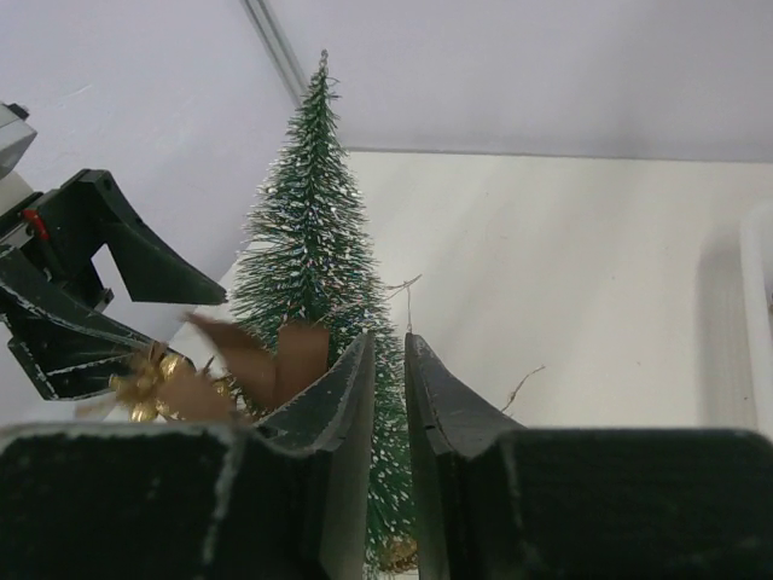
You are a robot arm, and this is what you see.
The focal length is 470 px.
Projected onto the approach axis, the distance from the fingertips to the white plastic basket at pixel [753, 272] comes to 7 inches.
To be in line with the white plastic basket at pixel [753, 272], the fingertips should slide 12 inches to the right.
